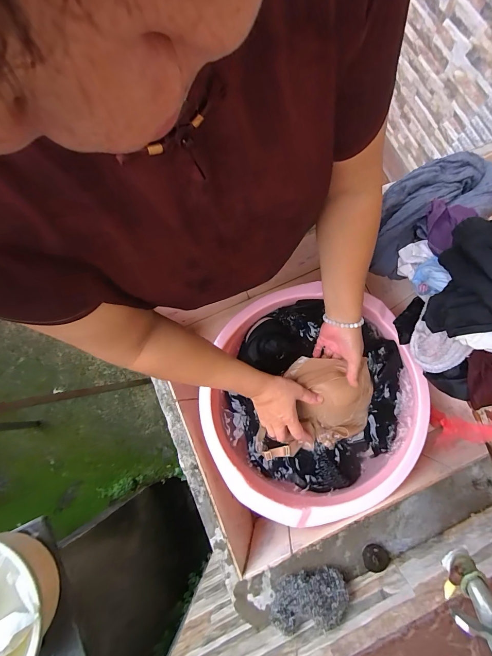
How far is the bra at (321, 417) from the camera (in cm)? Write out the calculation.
Endpoints: (260, 425), (366, 424)
Actual span ≈ 19.5 cm
Apparent span = sqrt((366 - 260)^2 + (425 - 424)^2) = 106 px
Focal length ≈ 300 px
Distance from the camera = focal length * actual span / apparent span = 300 * 19.5 / 106 = 55.2 cm
